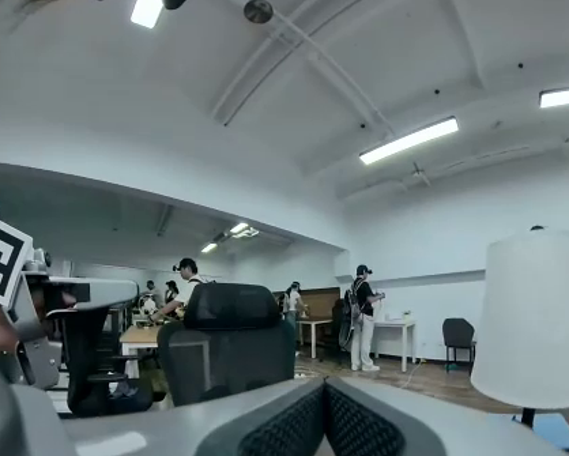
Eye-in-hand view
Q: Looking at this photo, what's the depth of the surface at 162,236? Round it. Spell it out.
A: Six hundred thirty-nine centimetres
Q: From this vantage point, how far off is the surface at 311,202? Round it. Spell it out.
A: Three hundred sixty-nine centimetres
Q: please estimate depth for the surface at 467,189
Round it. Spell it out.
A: Two hundred sixty-one centimetres
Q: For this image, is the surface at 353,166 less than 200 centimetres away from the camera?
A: No
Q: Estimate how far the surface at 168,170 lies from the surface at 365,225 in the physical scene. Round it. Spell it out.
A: Three hundred forty-seven centimetres
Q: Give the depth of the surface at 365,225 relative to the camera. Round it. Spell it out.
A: Four hundred two centimetres
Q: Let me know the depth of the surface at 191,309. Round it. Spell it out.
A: Sixty-five centimetres
